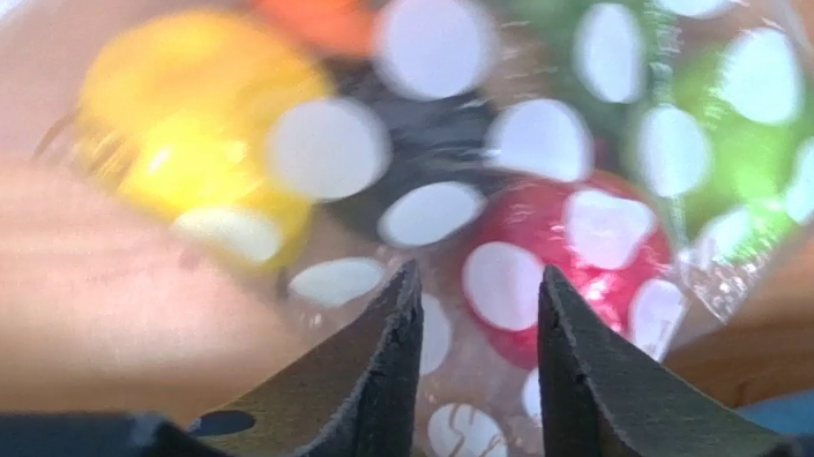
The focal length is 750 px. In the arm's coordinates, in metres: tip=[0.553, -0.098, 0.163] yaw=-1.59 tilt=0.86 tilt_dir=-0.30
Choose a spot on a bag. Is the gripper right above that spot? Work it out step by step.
Bag: pixel (398, 31)
Going straight down, the gripper lands at: (396, 231)
Gap right in the picture ~ -0.001 m
Gap up in the picture ~ 0.059 m
Picture right, in the arm's axes = (cos(yaw), sin(yaw)) = (cos(-1.59), sin(-1.59)) = (-0.019, -1.000)
Picture up, in the arm's axes = (-sin(yaw), cos(yaw)) = (1.000, -0.019)
Move = gap right * picture right + gap up * picture up = -0.001 * (-0.019, -1.000) + 0.059 * (1.000, -0.019) = (0.059, 0.000) m
New position = tip + move = (0.553, -0.098) + (0.059, 0.000) = (0.612, -0.098) m
Distance to move = sqrt(0.059**2 + 0.000**2) = 0.059 m
Lined up (within 0.02 m)? 0.059 >= 0.02, so no
